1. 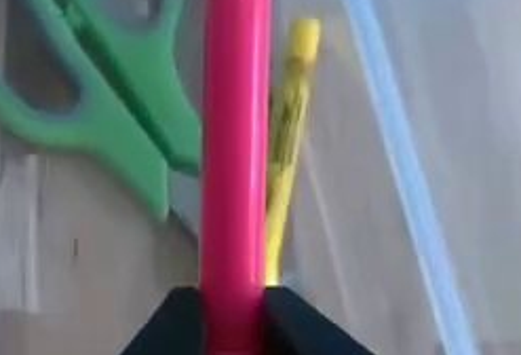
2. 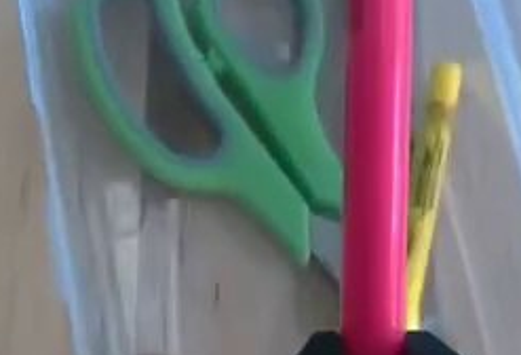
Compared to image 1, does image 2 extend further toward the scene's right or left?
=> Left.
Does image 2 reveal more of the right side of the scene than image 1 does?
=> No.
